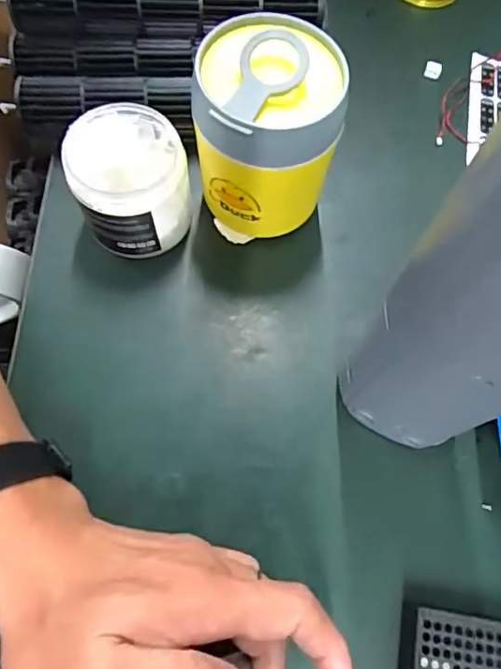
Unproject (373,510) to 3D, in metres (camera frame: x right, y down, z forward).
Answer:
(0.078, 0.107, 0.361)

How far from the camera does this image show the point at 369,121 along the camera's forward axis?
0.46 m

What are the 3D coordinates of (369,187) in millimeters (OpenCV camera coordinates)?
(97, -120, 439)

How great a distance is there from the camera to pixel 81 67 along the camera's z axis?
417 millimetres

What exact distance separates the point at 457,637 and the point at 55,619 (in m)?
0.21

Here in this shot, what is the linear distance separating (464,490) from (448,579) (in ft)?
0.17

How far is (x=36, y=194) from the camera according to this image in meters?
1.09

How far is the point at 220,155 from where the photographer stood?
32.4 centimetres

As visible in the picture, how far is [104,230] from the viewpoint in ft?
1.21

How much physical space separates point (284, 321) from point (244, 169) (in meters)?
0.11

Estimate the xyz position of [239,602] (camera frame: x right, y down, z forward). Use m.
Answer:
(-0.004, 0.112, 0.259)

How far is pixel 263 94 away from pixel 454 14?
33.4cm

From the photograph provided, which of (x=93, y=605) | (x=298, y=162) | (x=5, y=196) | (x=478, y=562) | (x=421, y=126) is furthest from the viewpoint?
(x=5, y=196)

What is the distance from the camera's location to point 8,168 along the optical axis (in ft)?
3.64

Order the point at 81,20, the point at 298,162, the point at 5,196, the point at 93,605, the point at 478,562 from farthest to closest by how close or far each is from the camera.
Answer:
1. the point at 5,196
2. the point at 81,20
3. the point at 478,562
4. the point at 298,162
5. the point at 93,605

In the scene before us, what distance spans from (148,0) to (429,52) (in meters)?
0.26

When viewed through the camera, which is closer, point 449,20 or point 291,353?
point 291,353

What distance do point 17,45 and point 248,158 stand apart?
0.780 ft

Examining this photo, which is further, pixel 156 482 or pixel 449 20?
pixel 449 20

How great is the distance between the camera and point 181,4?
0.40 m

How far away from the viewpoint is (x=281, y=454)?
0.36 meters

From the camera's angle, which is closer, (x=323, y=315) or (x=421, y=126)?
(x=323, y=315)

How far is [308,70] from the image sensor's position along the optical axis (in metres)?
0.30
